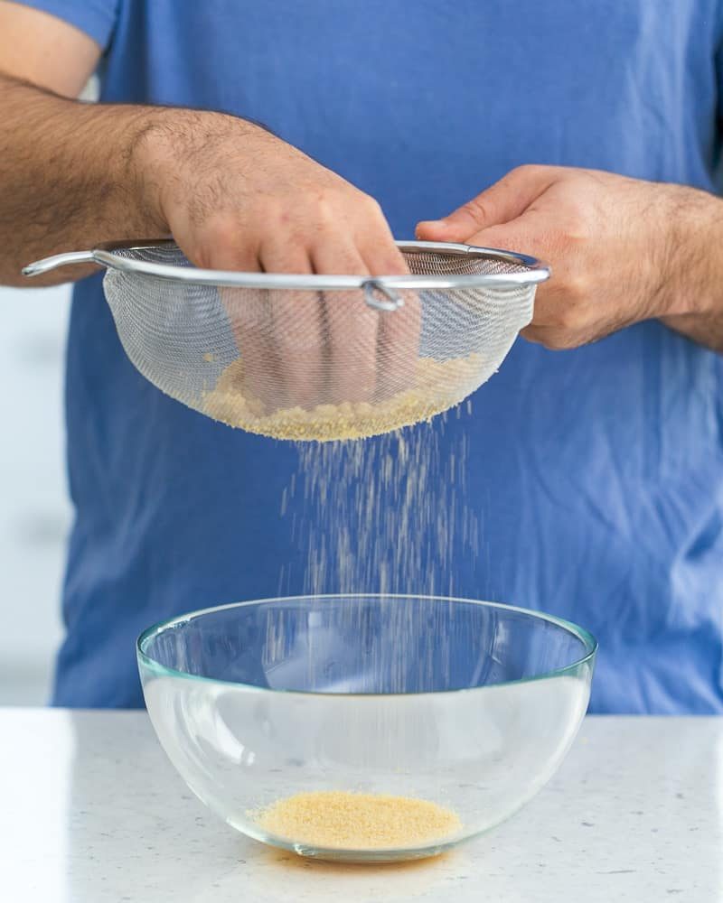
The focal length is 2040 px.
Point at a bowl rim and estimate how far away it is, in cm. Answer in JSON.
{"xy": [197, 614], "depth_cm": 99.1}
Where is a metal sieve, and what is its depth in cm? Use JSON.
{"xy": [315, 334], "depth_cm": 92.3}
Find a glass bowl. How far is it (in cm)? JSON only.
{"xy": [365, 714], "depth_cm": 86.0}
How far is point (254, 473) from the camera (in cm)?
122.5
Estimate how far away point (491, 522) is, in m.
1.221
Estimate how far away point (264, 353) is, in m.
0.945
